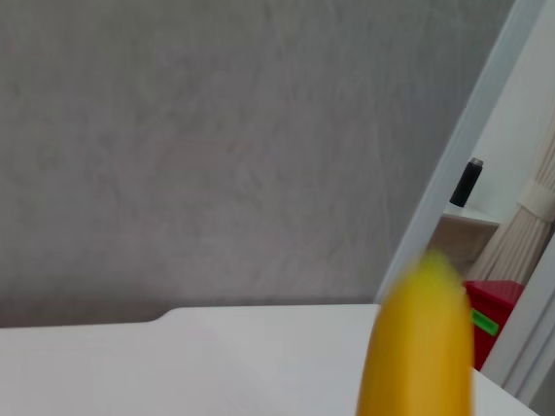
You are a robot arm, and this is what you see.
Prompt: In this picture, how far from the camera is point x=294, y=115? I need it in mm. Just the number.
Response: 560

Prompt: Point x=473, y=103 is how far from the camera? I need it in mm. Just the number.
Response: 674

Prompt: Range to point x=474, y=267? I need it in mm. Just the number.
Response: 2038

